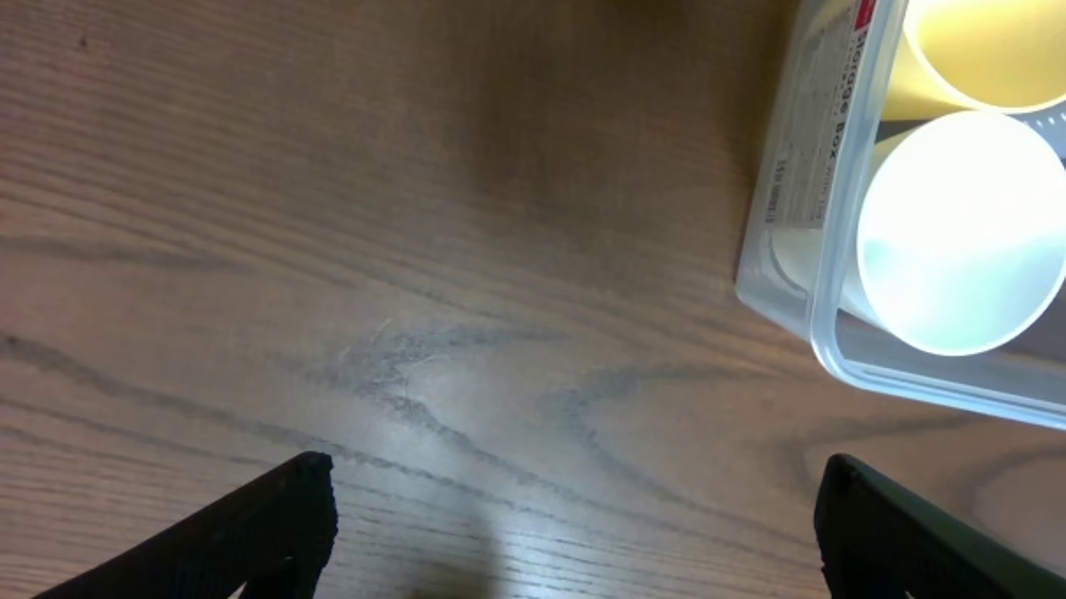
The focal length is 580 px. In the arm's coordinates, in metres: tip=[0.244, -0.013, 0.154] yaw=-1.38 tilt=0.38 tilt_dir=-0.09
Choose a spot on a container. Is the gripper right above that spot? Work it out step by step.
Container: at (1047, 381)
Going straight down, the gripper lands at: (526, 328)
Error right in the image ~ 0.267 m
Error up in the image ~ -0.029 m
Image right, in the arm's axes = (cos(yaw), sin(yaw)) = (cos(-1.38), sin(-1.38)) = (0.190, -0.982)
Image up, in the arm's axes = (-sin(yaw), cos(yaw)) = (0.982, 0.190)
Move = error right * image right + error up * image up = 0.267 * (0.190, -0.982) + (-0.029) * (0.982, 0.190) = (0.022, -0.268) m
Goal = tip + move = (0.244, -0.013) + (0.022, -0.268) = (0.266, -0.281) m
Length of the move = sqrt(0.022**2 + (-0.268)**2) = 0.269 m
Lined up (within 0.02 m)? 0.269 >= 0.02, so no
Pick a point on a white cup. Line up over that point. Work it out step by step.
White cup: at (964, 244)
Going straight down, the gripper lands at: (526, 328)
Error right in the image ~ 0.142 m
Error up in the image ~ 0.041 m
Image right, in the arm's axes = (cos(yaw), sin(yaw)) = (cos(-1.38), sin(-1.38)) = (0.190, -0.982)
Image up, in the arm's axes = (-sin(yaw), cos(yaw)) = (0.982, 0.190)
Move = error right * image right + error up * image up = 0.142 * (0.190, -0.982) + 0.041 * (0.982, 0.190) = (0.067, -0.132) m
Goal = tip + move = (0.244, -0.013) + (0.067, -0.132) = (0.311, -0.145) m
Length of the move = sqrt(0.067**2 + (-0.132)**2) = 0.148 m
Already lined up (within 0.02 m)? 0.148 >= 0.02, so no
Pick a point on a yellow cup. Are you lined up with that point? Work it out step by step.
Yellow cup: at (1012, 36)
Going straight down, the gripper lands at: (526, 328)
Error right in the image ~ 0.165 m
Error up in the image ~ 0.113 m
Image right, in the arm's axes = (cos(yaw), sin(yaw)) = (cos(-1.38), sin(-1.38)) = (0.190, -0.982)
Image up, in the arm's axes = (-sin(yaw), cos(yaw)) = (0.982, 0.190)
Move = error right * image right + error up * image up = 0.165 * (0.190, -0.982) + 0.113 * (0.982, 0.190) = (0.142, -0.141) m
Goal = tip + move = (0.244, -0.013) + (0.142, -0.141) = (0.386, -0.154) m
Length of the move = sqrt(0.142**2 + (-0.141)**2) = 0.200 m
Lined up (within 0.02 m)? 0.200 >= 0.02, so no
